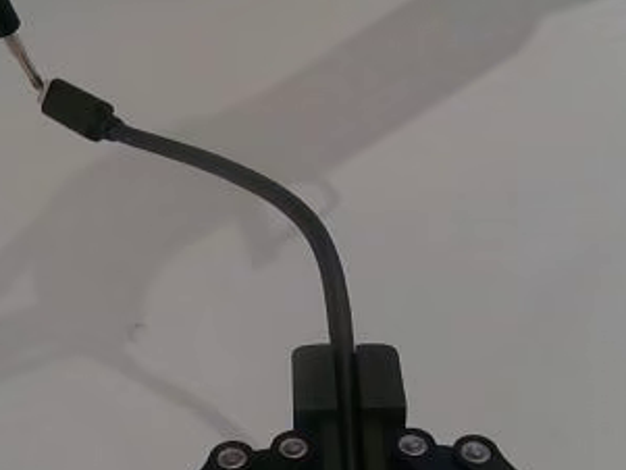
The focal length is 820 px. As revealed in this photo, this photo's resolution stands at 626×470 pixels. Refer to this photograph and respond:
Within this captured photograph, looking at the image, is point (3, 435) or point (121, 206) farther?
point (121, 206)

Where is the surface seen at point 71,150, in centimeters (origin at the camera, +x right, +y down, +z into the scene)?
(-12.9, -4.5, 44.2)

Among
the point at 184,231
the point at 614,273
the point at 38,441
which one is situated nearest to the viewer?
the point at 614,273

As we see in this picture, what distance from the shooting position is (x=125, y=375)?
325mm

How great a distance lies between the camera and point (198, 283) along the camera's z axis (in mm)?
343

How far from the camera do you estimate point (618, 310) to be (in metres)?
0.269

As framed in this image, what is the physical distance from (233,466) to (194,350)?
0.176 meters

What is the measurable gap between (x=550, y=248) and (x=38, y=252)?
24.0 cm

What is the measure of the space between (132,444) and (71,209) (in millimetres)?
150

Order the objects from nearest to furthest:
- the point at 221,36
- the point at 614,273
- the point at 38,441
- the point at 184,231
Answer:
the point at 614,273
the point at 38,441
the point at 184,231
the point at 221,36

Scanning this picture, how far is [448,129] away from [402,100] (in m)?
0.032

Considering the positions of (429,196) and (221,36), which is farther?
(221,36)

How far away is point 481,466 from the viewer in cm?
14.7

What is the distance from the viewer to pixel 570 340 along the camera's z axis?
0.268 meters

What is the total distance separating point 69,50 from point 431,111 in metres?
0.265

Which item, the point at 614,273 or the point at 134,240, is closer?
the point at 614,273

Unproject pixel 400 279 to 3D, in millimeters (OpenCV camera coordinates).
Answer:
(33, 17, 308)

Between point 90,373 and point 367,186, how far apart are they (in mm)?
138

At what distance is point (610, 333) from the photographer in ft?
0.868

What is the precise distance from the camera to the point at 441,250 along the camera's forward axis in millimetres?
310

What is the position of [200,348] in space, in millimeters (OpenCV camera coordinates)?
(-44, 45, 320)

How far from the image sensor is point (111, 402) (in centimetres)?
31.9

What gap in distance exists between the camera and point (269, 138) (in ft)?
1.273
